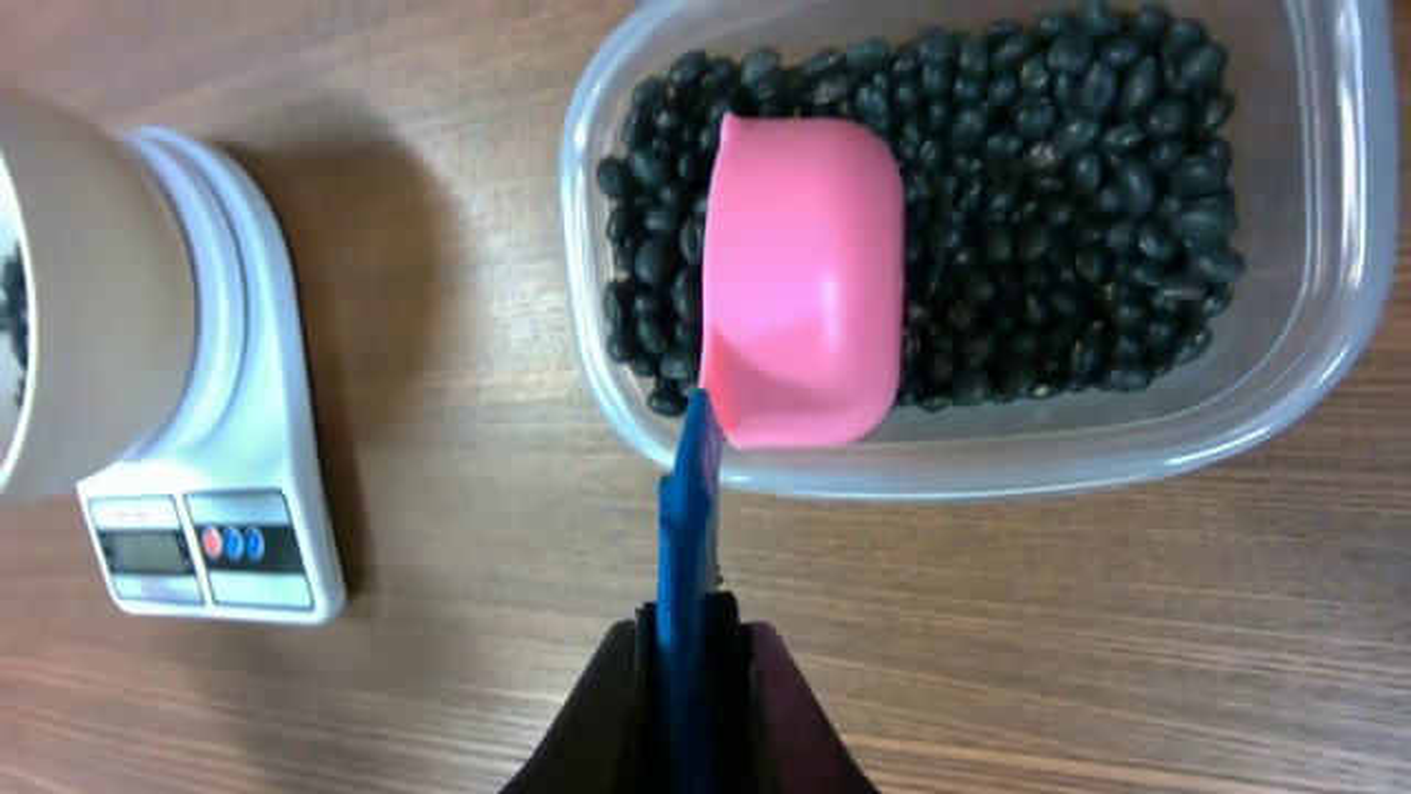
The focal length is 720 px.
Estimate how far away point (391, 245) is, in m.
0.29
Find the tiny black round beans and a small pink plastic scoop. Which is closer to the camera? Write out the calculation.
Tiny black round beans: pixel (1037, 221), depth ≈ 17.9 cm
Small pink plastic scoop: pixel (805, 276), depth ≈ 13.4 cm
Compare the depths: 13.4 < 17.9
Answer: small pink plastic scoop
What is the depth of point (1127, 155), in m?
0.16
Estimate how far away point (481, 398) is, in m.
0.28
